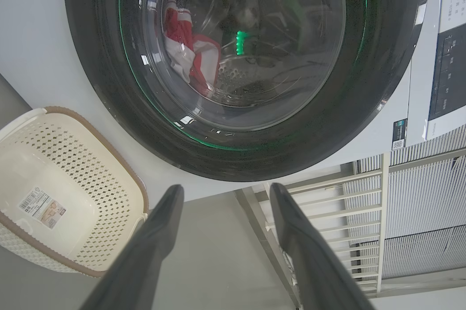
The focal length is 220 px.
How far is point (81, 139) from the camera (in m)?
0.449
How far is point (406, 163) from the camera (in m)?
1.543
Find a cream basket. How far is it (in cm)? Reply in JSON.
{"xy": [50, 194], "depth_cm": 45.5}
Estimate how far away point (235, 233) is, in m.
1.337
